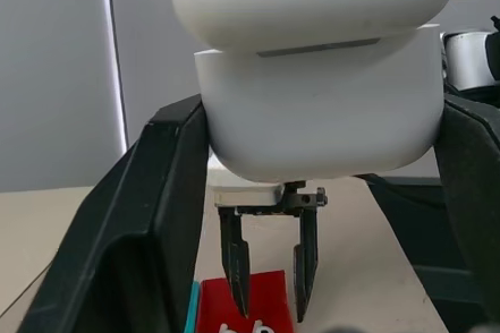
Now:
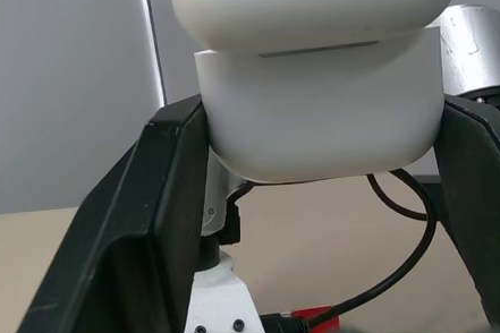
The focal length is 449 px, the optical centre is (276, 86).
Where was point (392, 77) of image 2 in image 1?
moved
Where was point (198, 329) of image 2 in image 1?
hidden
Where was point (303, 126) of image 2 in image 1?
moved
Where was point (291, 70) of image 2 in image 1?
moved
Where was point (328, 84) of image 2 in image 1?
moved
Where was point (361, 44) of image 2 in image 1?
on the gripper
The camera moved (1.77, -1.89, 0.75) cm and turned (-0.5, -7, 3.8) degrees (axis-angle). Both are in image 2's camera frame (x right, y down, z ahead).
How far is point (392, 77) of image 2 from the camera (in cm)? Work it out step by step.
Same point in image 1: it moved, so can't triangulate
Depth by eye ≈ 8.6 cm
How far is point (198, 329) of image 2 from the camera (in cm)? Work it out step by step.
Same point in image 1: hidden, so can't triangulate
Depth by eye ≈ 25.9 cm
